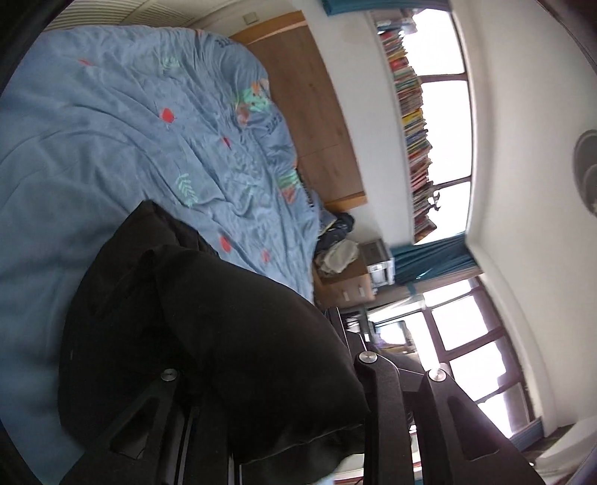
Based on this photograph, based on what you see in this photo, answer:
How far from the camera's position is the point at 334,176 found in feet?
5.18

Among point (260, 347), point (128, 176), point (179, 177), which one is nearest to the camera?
point (260, 347)

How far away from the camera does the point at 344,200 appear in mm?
1708

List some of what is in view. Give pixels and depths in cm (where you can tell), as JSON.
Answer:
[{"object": "wooden nightstand", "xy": [347, 287], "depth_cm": 196.1}, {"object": "bulky black garment", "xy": [194, 317]}, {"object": "blue bedspread", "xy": [112, 149]}, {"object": "wooden headboard", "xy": [310, 112], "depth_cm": 124.3}]

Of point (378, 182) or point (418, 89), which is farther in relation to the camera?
point (378, 182)

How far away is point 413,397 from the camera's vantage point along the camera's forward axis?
0.216 feet

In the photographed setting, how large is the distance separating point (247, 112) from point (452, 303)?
8.501 feet

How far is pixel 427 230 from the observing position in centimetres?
204.6

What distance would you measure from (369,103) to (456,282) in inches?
77.58

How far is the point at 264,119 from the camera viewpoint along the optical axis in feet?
3.15

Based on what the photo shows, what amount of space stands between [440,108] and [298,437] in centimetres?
202.4

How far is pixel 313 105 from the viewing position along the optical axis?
1213 mm

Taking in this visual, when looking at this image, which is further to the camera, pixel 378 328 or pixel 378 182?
pixel 378 328

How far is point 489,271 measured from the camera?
177.9 cm

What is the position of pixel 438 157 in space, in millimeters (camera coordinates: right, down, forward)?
(1168, -819, 1594)

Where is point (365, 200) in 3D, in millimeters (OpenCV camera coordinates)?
(493, -413, 1717)

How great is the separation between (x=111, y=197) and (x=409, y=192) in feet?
6.48

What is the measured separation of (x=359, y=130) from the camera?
1.37 m
